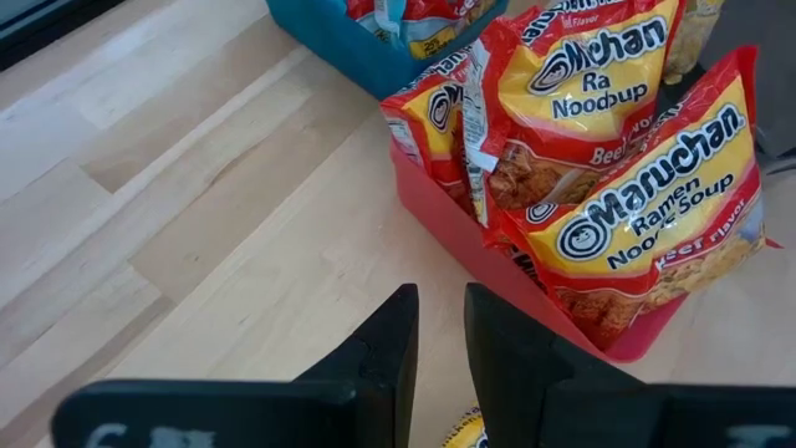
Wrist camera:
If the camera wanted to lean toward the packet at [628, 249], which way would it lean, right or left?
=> right
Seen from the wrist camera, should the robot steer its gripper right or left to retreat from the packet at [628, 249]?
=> left
